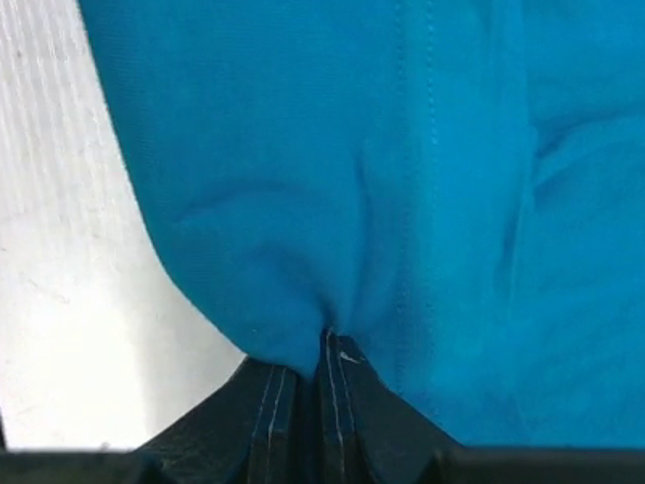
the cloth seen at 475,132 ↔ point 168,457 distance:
11.0 cm.
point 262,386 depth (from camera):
10.5 cm.
